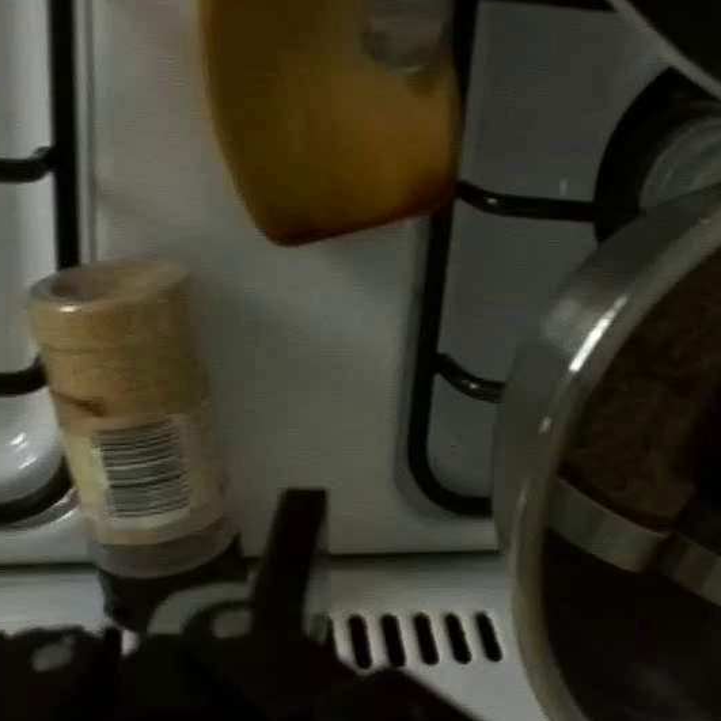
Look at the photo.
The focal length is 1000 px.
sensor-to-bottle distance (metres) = 0.27
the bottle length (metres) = 0.09
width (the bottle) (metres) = 0.04
